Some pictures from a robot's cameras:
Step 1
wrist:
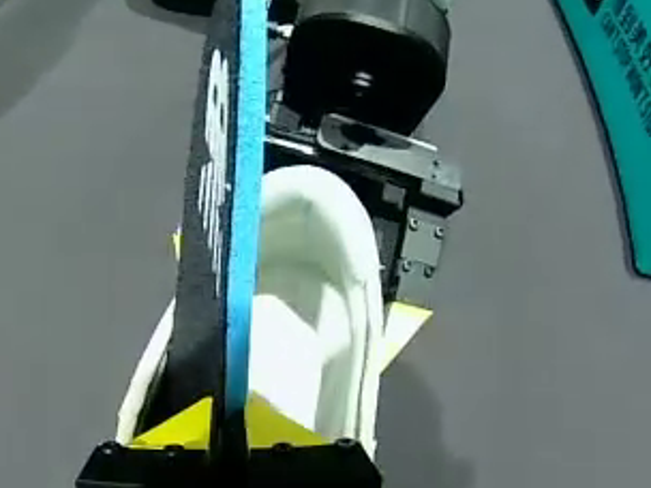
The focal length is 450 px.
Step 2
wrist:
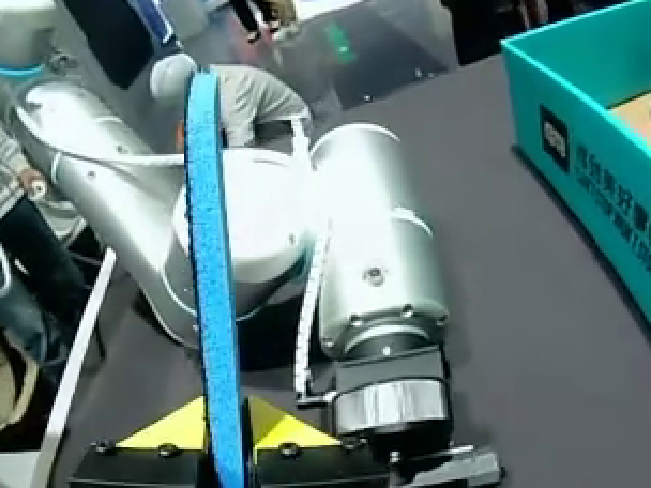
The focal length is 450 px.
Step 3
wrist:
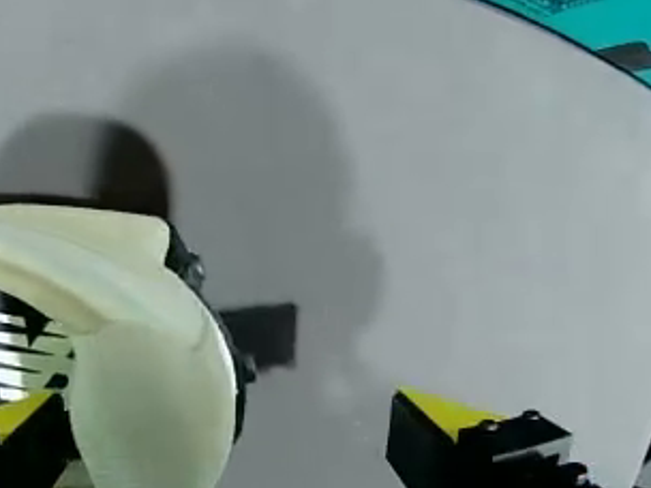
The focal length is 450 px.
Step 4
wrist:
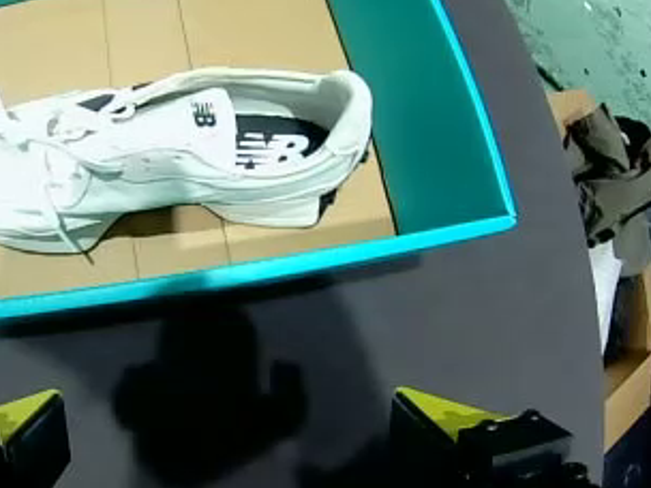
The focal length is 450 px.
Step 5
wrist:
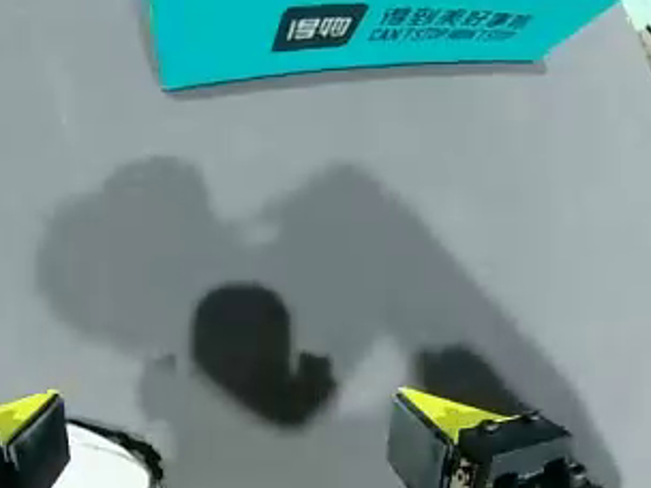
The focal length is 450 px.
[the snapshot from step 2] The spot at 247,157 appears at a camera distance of 34.9 cm.
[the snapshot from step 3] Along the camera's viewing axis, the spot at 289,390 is 19.5 cm out.
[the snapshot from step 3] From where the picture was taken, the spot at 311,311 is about 19.5 cm away.
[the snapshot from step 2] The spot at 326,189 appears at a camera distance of 35.3 cm.
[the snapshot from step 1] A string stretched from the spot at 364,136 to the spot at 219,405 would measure 14.9 cm.
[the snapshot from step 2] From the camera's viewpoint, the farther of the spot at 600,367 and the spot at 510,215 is the spot at 510,215.
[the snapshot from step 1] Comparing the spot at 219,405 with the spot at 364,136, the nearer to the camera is the spot at 219,405.
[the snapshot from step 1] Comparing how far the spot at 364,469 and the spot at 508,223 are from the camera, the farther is the spot at 508,223.
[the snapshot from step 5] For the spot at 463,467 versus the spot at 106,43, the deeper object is the spot at 106,43.
